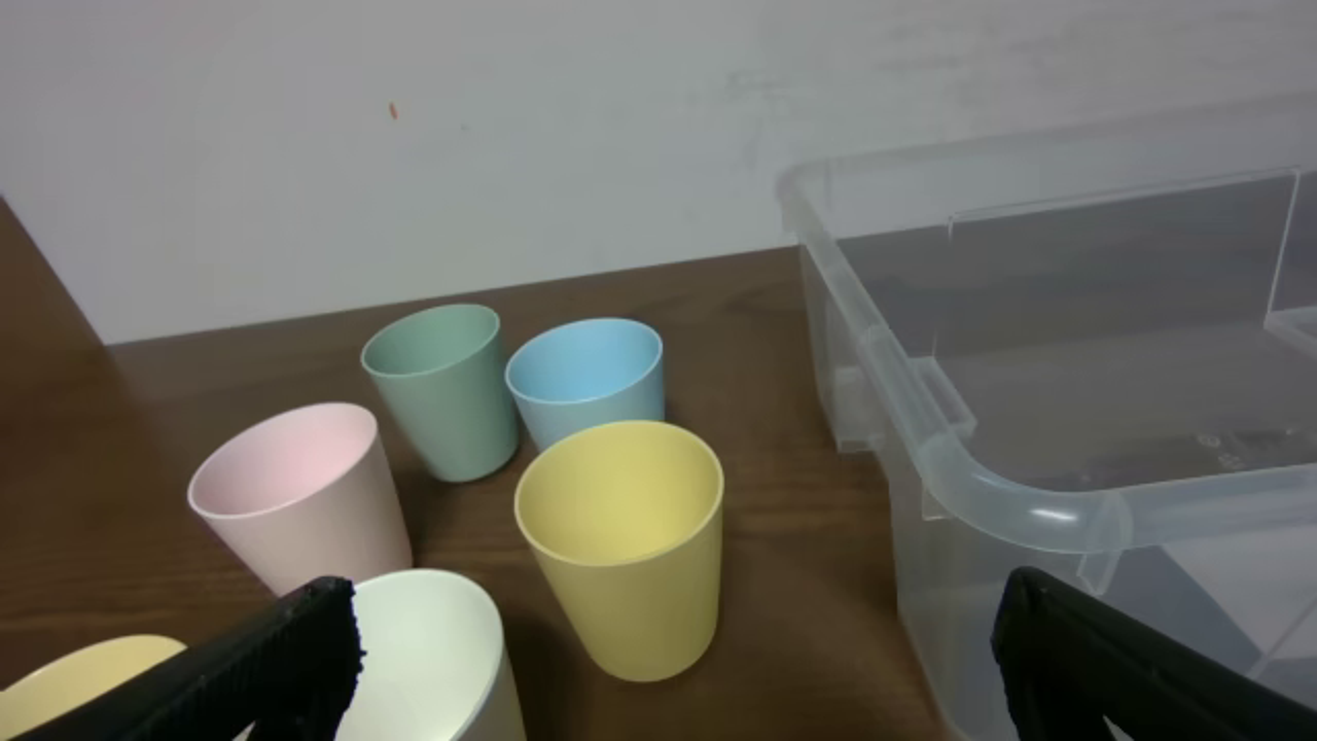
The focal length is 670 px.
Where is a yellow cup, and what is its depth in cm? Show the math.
Position in the image: (620, 492)
Edges: (619, 422), (619, 676)
Size in pixels = 676 - 422 = 254 px
True size ~ 10.0 cm
Distance = focal length * true size / size in pixels = 670 * 10.0 / 254 = 26.4 cm
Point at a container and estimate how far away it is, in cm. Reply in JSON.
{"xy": [1062, 274], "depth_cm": 39.4}
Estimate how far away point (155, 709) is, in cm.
6.1
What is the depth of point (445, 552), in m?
0.34
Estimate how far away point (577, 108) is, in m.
0.53
